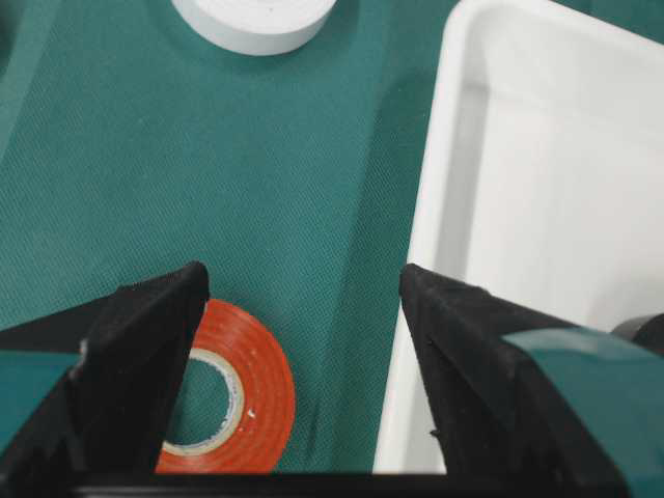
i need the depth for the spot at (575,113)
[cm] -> 32.9 centimeters
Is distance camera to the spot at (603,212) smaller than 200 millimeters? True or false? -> False
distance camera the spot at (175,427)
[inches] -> 9.8 inches
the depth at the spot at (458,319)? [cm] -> 11.1 centimeters
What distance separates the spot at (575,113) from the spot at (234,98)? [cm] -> 16.6 centimeters
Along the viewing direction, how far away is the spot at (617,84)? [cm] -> 31.3 centimeters
